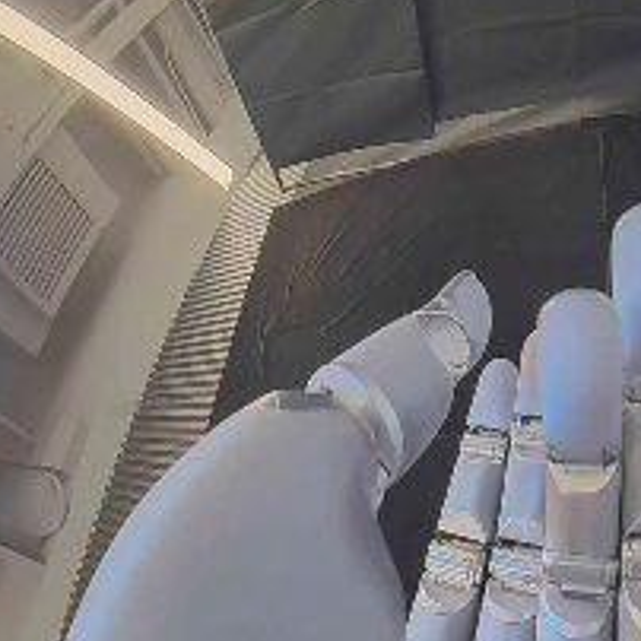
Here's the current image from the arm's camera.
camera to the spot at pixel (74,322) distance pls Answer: 1.85 metres
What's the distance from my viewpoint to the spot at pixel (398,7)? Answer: 1.12 metres
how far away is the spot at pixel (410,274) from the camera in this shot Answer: 1.05 metres
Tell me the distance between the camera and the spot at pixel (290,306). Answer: 1.24 metres
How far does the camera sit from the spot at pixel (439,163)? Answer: 1.25 metres
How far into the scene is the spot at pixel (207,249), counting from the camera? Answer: 1.77 metres
